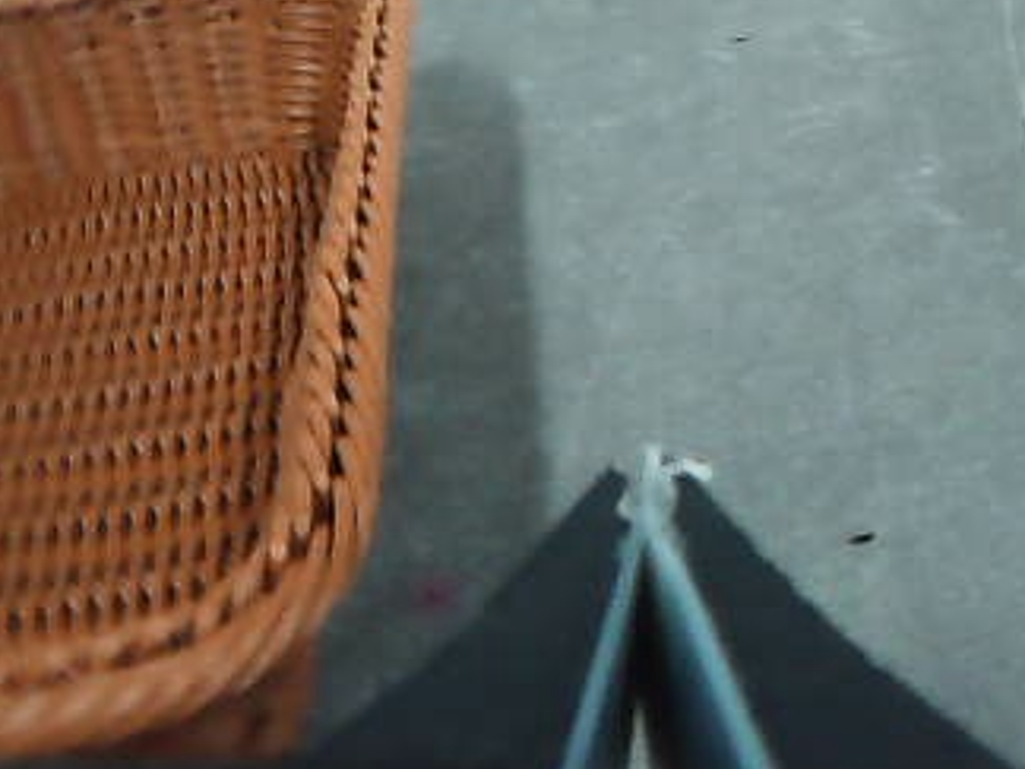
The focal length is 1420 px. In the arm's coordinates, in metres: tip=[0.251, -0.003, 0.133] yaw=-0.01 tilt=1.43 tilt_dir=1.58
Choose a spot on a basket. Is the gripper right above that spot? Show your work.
Basket: pixel (7, 359)
Going straight down, the gripper lands: below the image
Gap right in the image ≈ -0.181 m
Gap up in the image ≈ 0.199 m
Image right, in the arm's axes = (cos(yaw), sin(yaw)) = (cos(-0.01), sin(-0.01)) = (1.000, -0.010)
Image up, in the arm's axes = (-sin(yaw), cos(yaw)) = (0.010, 1.000)
Move = gap right * image right + gap up * image up = -0.181 * (1.000, -0.010) + 0.199 * (0.010, 1.000) = (-0.179, 0.201) m
Target = tip + move = (0.251, -0.003) + (-0.179, 0.201) = (0.072, 0.198) m
Distance to move = sqrt((-0.179)^2 + 0.201^2) = 0.269 m
Lined up (within 0.02 m)? 0.269 >= 0.02, so no
